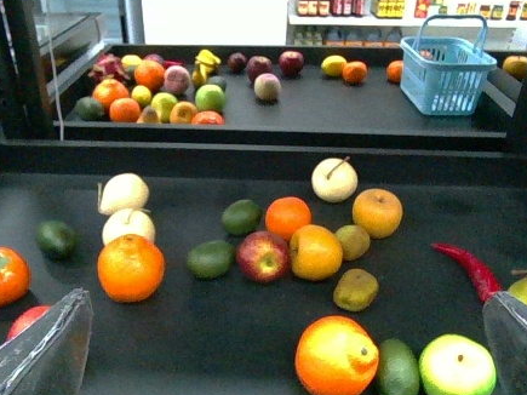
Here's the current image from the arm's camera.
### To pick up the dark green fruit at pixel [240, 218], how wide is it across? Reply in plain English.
The real-world width of the dark green fruit at pixel [240, 218] is close to 6.9 cm.

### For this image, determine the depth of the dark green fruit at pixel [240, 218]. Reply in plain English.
The z-distance from the camera to the dark green fruit at pixel [240, 218] is 84.0 cm.

